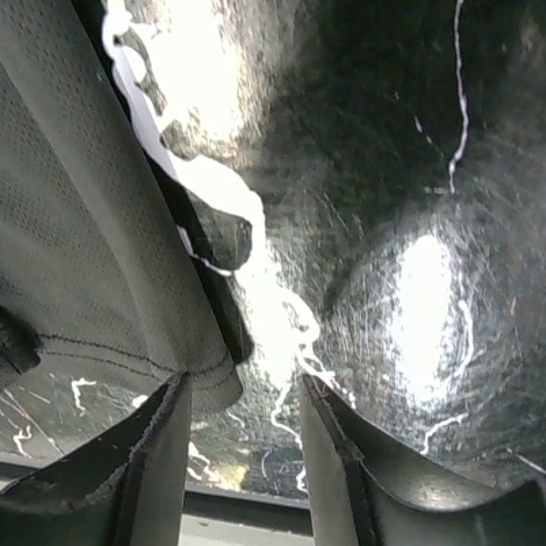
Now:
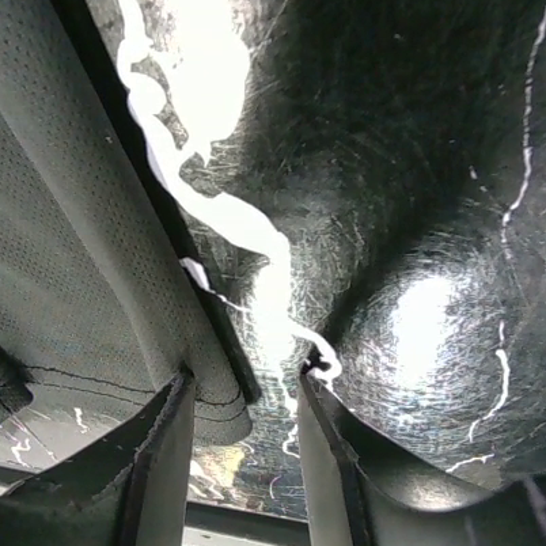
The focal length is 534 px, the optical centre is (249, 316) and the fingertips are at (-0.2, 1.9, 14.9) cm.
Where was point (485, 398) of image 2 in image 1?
[453, 353]
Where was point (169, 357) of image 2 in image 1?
[162, 321]
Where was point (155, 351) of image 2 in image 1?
[150, 314]
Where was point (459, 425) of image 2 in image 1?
[433, 384]
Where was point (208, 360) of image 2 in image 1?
[198, 325]
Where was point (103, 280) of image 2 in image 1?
[101, 236]
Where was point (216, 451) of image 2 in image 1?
[208, 427]
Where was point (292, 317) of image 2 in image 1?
[270, 278]
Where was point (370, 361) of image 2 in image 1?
[344, 321]
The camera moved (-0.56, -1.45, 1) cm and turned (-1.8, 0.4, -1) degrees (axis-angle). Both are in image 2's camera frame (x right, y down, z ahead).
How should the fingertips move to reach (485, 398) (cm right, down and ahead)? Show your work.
Same point in image 1: (453, 353)
Lens distortion: small
With the camera's turn undone = (453, 353) rotated by (1.8, -0.4, 1) degrees = (448, 340)
Disparity in y = 340 − 398 = -58 px
Pixels from centre = 340 − 316 = 24 px
Depth = (focal length × move down − pixels from centre × move ahead) / disparity = (534 × (-1.45) − 24 × 1) / (-58) = (-774.3 − 24) / (-58) = -798.3 / (-58) = 13.8 cm
Right of the camera = (x − centre x) × depth / focal length = (485 − 249) × 13.8 / 534 = 6.1 cm
Down from the camera = (y − centre y) × depth / focal length = (398 − 316) × 13.8 / 534 = 2.1 cm
Offset = (right, down, depth) − fingertips = (6.1, 2.1, 13.8) − (-0.2, 1.9, 14.9) = (6.3, 0.2, -1.1) cm
Would closing now pinch that exact spot? no
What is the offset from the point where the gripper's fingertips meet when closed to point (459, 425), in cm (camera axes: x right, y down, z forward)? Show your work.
Same point in image 1: (433, 384)
Lens distortion: small
With the camera's turn undone = (433, 384) rotated by (1.8, -0.4, 1) degrees = (427, 370)
Disparity in y = 370 − 425 = -55 px
Pixels from centre = 370 − 316 = 54 px
Depth = (focal length × move down − pixels from centre × move ahead) / disparity = (534 × (-1.45) − 54 × 1) / (-55) = (-774.3 − 54) / (-55) = -828.3 / (-55) = 15.1 cm
Right of the camera = (x − centre x) × depth / focal length = (459 − 249) × 15.1 / 534 = 5.9 cm
Down from the camera = (y − centre y) × depth / focal length = (425 − 316) × 15.1 / 534 = 3.1 cm
Offset = (right, down, depth) − fingertips = (5.9, 3.1, 15.1) − (-0.2, 1.9, 14.9) = (6.1, 1.2, 0.2) cm
Would closing now pinch that exact spot? no
